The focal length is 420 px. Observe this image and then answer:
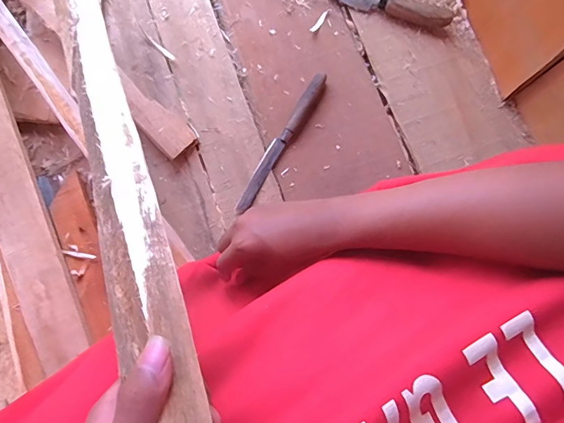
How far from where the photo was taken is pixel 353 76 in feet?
1.927

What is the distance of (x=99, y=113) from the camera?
31.7 cm

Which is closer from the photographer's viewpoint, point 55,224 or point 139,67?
point 55,224

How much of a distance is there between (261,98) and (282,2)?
0.151m

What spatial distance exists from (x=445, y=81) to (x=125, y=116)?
1.476 ft

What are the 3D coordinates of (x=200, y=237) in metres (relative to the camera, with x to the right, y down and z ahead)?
(-0.107, 0.033, 0.535)

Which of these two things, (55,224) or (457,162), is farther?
(457,162)

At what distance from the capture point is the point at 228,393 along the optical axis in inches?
12.80

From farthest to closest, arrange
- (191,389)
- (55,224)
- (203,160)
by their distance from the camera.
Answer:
1. (203,160)
2. (55,224)
3. (191,389)

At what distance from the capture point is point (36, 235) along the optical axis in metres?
0.471

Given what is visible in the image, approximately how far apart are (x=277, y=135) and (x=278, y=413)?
0.357 m

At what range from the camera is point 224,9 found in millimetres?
597

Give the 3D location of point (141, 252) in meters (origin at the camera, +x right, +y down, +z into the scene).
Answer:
(-0.089, 0.026, 0.259)

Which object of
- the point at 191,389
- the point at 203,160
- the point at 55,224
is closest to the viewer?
the point at 191,389

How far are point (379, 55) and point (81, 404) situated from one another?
543 millimetres

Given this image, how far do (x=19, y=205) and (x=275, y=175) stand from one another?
310 millimetres

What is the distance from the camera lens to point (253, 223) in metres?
0.420

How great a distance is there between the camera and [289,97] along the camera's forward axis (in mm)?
578

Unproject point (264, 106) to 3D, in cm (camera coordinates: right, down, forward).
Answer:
(-2.6, -14.5, 57.3)

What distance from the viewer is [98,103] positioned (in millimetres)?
321

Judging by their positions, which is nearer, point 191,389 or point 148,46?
point 191,389

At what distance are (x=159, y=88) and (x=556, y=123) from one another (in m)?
0.512

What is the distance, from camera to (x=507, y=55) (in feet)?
1.806
